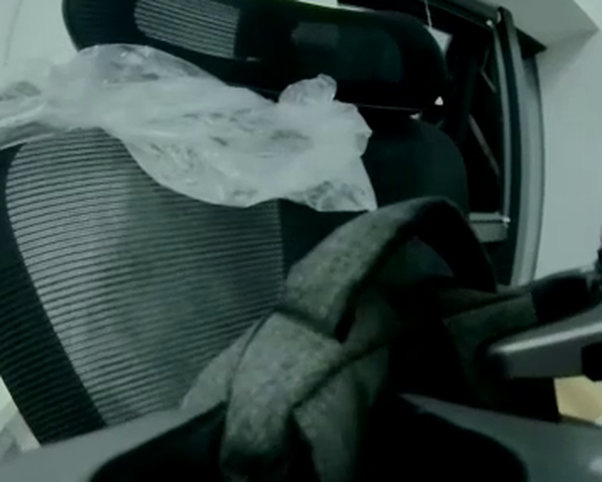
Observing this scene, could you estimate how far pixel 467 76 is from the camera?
3.119 feet

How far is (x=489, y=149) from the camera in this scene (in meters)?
0.94

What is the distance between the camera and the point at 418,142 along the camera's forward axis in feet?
1.02

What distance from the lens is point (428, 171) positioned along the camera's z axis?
31.3cm

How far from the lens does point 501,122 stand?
86.0cm

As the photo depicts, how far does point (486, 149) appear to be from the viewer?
94.9 centimetres

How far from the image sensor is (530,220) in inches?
34.25

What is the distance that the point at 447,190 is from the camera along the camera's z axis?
323 mm

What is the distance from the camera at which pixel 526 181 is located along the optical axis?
2.727 ft
